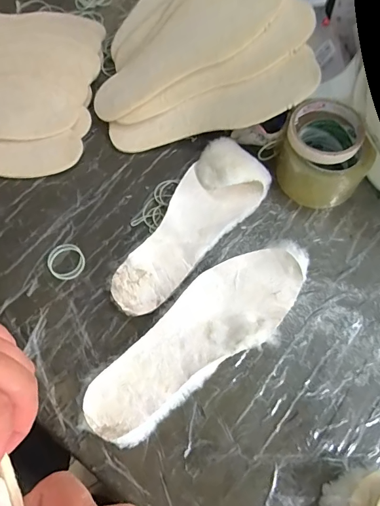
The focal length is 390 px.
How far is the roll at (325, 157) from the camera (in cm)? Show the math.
Edges: (286, 132), (365, 132)
Real size ≈ 9.3 cm
Size in pixels = 365 − 286 = 79 px
Distance from the camera = focal length × real size ÷ size in pixels = 390 × 9.3 ÷ 79 = 45.9 cm
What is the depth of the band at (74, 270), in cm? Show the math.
Edges: (46, 262), (85, 262)
Real size ≈ 4.7 cm
Size in pixels = 85 − 46 = 39 px
Distance from the camera = focal length × real size ÷ size in pixels = 390 × 4.7 ÷ 39 = 47.0 cm
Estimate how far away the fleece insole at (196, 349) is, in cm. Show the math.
Edges: (87, 424), (304, 252)
Real size ≈ 30.1 cm
Size in pixels = √((304 − 87)² + (424 − 252)²) = 277 px
Distance from the camera = focal length × real size ÷ size in pixels = 390 × 30.1 ÷ 277 = 42.4 cm
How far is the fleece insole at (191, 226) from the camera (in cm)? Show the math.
Edges: (250, 154), (124, 313)
Real size ≈ 24.2 cm
Size in pixels = √((250 − 124)² + (313 − 154)²) = 203 px
Distance from the camera = focal length × real size ÷ size in pixels = 390 × 24.2 ÷ 203 = 46.5 cm
